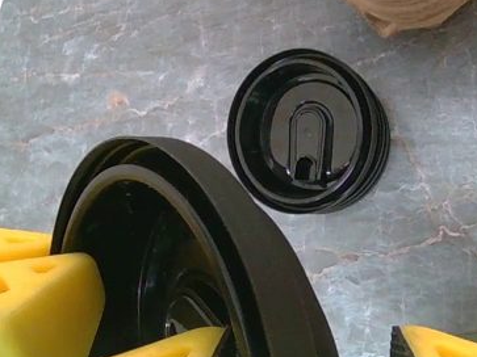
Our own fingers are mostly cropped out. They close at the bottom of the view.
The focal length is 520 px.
In the approach direction, what's the distance between the fingertips and the lid located at (309,127) (mm)?
=> 203 millimeters
Please report the left/right offset of the lid located at (309,127) from the gripper. I need it in mm.
=> 1 millimeter left
